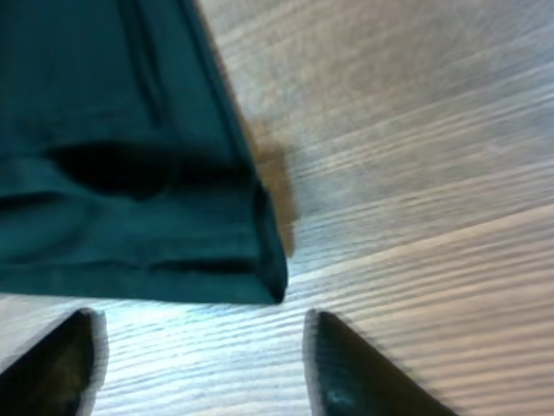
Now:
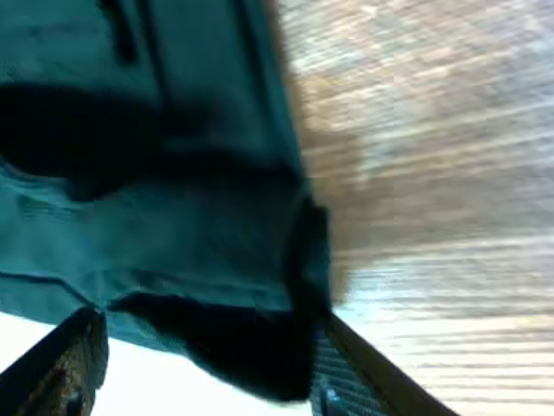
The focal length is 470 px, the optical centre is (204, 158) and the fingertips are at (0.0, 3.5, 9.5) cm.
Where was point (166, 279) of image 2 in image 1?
[186, 244]
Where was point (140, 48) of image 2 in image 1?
[163, 118]
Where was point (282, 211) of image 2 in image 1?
[246, 193]
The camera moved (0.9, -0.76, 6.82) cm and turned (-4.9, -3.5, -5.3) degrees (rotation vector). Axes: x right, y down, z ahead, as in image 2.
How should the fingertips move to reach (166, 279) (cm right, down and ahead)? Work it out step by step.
Match in image 1: (186, 244)
Lens distortion: small
With the camera's turn undone = (186, 244) rotated by (4.9, 3.5, 5.3) degrees = (209, 202)
Shift in y = 202 - 279 = -77 px
Pixels from centre = 202 - 158 = 44 px
Depth = (focal length * move down - pixels from centre * move ahead) / shift = (470 * (-0.76) - 44 * 6.82) / (-77) = (-357.2 - 300.08) / (-77) = -657.28 / (-77) = 8.5 cm
Right of the camera = (x - centre x) * depth / focal length = (166 - 204) * 8.5 / 470 = -0.7 cm
Down from the camera = (y - centre y) * depth / focal length = (279 - 158) * 8.5 / 470 = 2.2 cm
Offset = (right, down, depth) - fingertips = (-0.7, 2.2, 8.5) - (0.0, 3.5, 9.5) = (-0.7, -1.3, -1.0) cm
Would the fingertips close on that exact spot? maybe
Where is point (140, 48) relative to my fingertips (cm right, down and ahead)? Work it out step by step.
Match in image 1: (163, 118)
Lens distortion: small
With the camera's turn undone = (163, 118) rotated by (4.9, 3.5, 5.3) degrees = (197, 75)
Shift in x = 197 - 140 = 57 px
Pixels from centre = 197 - 204 = -7 px
Depth = (focal length * move right - pixels from centre * move ahead) / shift = (470 * 0.9 - (-7) * 6.82) / 57 = (423 - (-47.74)) / 57 = 470.74 / 57 = 8.3 cm
Right of the camera = (x - centre x) * depth / focal length = (140 - 204) * 8.3 / 470 = -1.1 cm
Down from the camera = (y - centre y) * depth / focal length = (48 - 158) * 8.3 / 470 = -1.9 cm
Offset = (right, down, depth) - fingertips = (-1.1, -1.9, 8.3) - (0.0, 3.5, 9.5) = (-1.1, -5.4, -1.2) cm
Would the fingertips close on that exact spot? no
